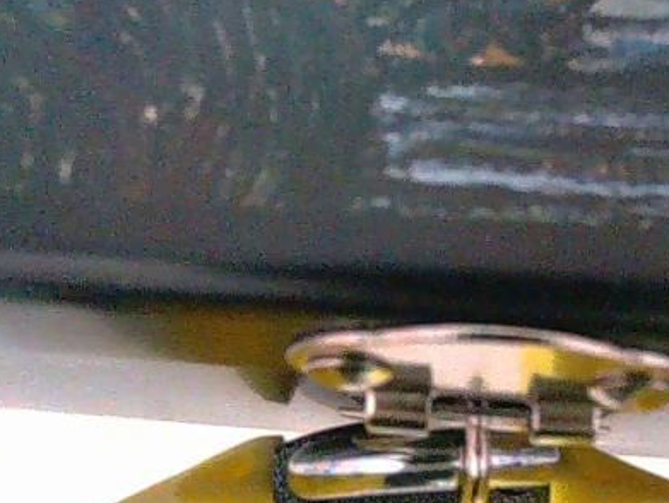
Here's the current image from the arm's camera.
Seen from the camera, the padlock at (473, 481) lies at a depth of 76 millimeters.
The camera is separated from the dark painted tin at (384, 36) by 58 millimeters.
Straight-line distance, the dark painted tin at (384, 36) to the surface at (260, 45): 11 millimeters.
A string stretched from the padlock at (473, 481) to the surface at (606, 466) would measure 17 millimeters.
